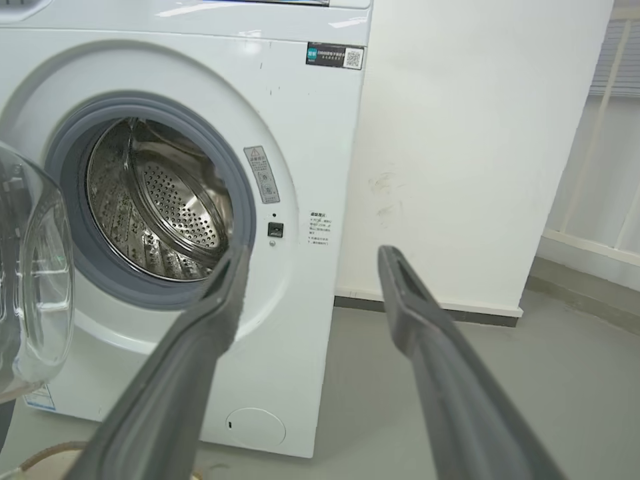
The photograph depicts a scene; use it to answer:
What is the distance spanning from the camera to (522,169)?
3.254 ft

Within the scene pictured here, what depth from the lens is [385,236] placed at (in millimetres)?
1084

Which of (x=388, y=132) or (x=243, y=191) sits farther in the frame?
(x=388, y=132)

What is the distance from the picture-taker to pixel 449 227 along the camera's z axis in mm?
1065

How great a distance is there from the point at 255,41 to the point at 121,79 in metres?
0.192

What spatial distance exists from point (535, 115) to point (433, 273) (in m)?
0.550

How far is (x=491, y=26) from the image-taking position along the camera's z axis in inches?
34.07

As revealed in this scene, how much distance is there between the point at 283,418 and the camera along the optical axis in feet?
1.966

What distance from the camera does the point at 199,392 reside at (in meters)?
0.074

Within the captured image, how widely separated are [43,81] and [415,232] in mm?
967

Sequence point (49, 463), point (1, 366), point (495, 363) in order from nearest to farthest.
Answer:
1. point (1, 366)
2. point (49, 463)
3. point (495, 363)

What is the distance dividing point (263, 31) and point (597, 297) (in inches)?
63.39

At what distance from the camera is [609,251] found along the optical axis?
143.5 centimetres

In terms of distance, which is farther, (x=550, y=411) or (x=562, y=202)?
(x=562, y=202)

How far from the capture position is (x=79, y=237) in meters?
0.531

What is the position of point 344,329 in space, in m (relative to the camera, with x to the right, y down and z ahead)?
(0.075, 0.288, 1.071)

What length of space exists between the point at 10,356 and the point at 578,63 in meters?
1.274

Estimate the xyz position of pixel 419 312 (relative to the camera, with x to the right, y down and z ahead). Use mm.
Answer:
(24, 18, 82)

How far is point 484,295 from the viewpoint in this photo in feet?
3.747

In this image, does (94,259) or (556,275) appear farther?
(556,275)

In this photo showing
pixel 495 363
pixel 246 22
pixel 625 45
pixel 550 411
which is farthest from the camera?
pixel 625 45

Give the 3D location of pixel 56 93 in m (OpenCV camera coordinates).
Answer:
(-0.373, -0.207, 0.438)

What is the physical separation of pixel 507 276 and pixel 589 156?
28.55 inches
